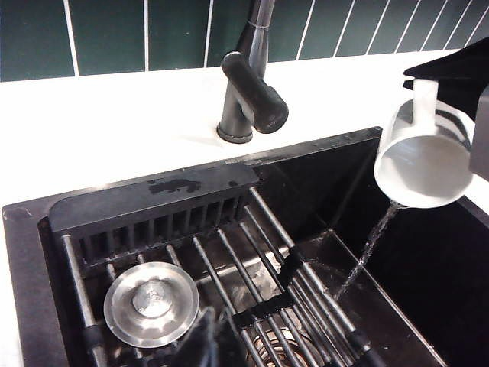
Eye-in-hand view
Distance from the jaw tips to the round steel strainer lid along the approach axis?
166 mm
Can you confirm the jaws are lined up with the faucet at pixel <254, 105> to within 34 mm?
yes
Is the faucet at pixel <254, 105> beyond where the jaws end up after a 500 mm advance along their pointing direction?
no
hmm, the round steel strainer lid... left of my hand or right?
left
